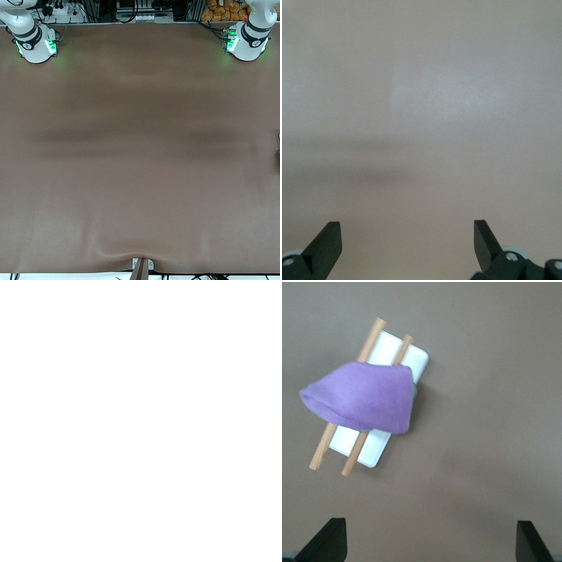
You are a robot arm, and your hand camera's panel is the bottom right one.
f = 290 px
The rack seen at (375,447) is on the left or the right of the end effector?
left
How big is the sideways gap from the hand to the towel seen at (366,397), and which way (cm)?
left by 11.1 cm
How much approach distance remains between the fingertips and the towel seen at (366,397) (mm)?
263 mm
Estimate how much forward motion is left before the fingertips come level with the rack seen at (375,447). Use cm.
38.7 cm
